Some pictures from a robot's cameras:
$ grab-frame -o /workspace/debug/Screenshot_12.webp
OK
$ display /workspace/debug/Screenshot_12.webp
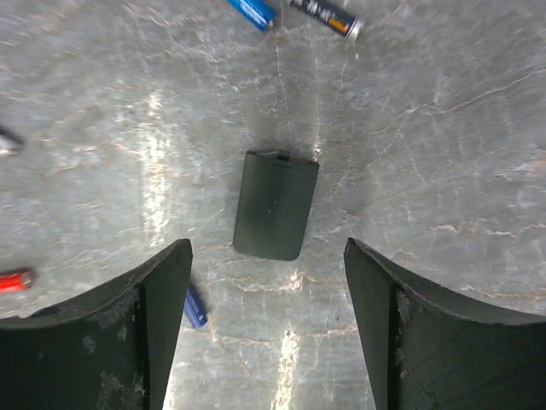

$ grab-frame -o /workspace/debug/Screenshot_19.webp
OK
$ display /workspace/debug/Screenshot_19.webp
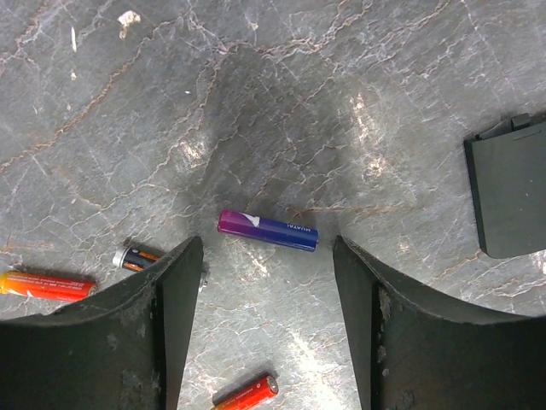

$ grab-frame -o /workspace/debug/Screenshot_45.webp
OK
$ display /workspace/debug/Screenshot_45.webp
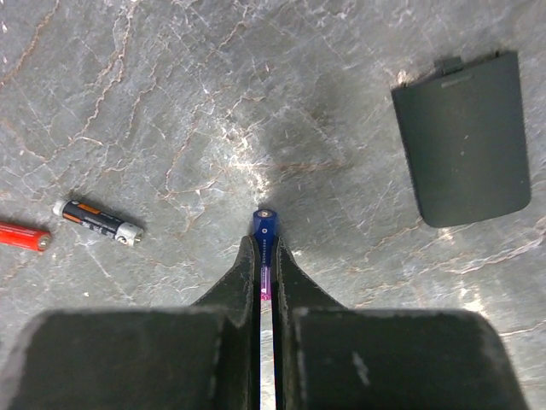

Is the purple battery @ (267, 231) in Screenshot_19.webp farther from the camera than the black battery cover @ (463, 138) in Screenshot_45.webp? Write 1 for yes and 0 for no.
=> 1
